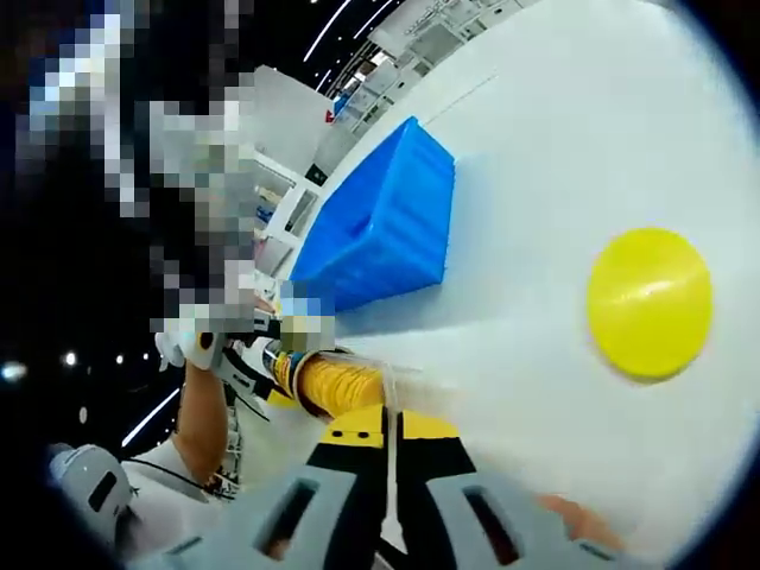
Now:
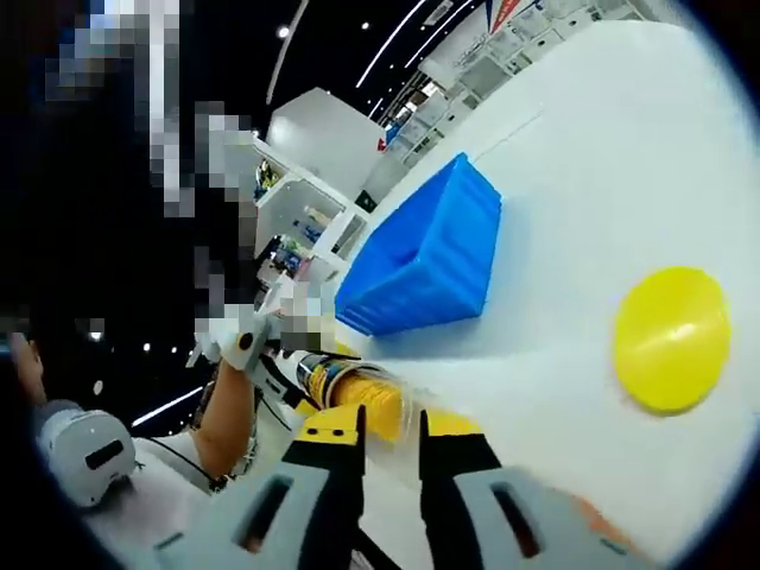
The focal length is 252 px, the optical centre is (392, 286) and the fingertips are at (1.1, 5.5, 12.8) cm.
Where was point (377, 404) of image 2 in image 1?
[356, 391]
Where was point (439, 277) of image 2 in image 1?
[394, 246]
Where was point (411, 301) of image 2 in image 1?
[367, 273]
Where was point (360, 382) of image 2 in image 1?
[331, 368]
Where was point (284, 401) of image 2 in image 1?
[255, 394]
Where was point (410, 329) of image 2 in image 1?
[370, 302]
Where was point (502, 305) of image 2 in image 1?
[463, 271]
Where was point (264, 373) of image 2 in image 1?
[230, 368]
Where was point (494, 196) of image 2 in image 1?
[447, 159]
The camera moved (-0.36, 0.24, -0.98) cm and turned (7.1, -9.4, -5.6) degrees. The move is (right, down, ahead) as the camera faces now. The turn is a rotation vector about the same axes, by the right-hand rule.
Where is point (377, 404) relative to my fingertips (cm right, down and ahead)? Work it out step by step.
Same point in image 1: (356, 391)
Lens distortion: too large to triangulate
Depth ~ 16.0 cm
Right of the camera ~ -1.0 cm
Down from the camera ~ 8.2 cm
Offset = (right, down, depth) - fingertips = (-1.0, 8.2, 16.0) - (1.1, 5.5, 12.8) = (-2.1, 2.7, 3.2) cm
Is that point where the fingertips would close? no
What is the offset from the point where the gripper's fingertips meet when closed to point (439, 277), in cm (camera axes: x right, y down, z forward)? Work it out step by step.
Same point in image 1: (394, 246)
Lens distortion: small
Without the rotation = (394, 246) rotated by (-7.1, 9.4, 5.6) degrees = (438, 280)
Shift in y = 280 - 277 = 3 px, too small to triangulate
Depth ~ 17.4 cm
Right of the camera = (x - centre x) * depth / focal length = (439 - 392) * 17.4 / 252 = 3.2 cm
Down from the camera = (y - centre y) * depth / focal length = (277 - 286) * 17.4 / 252 = -0.6 cm
Offset = (right, down, depth) - fingertips = (3.2, -0.6, 17.4) - (1.1, 5.5, 12.8) = (2.1, -6.1, 4.6) cm
Is that point where the fingertips would close? no
